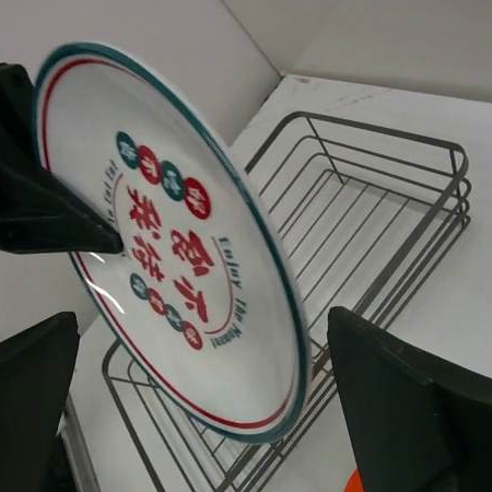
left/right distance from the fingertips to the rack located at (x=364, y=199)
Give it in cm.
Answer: From here, 19.0 cm to the right.
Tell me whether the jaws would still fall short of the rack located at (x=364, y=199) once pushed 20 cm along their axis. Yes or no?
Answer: Yes.
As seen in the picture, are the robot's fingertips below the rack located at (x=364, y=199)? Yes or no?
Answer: Yes.
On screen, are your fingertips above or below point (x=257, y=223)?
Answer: The fingertips appear below point (x=257, y=223) in the shot.
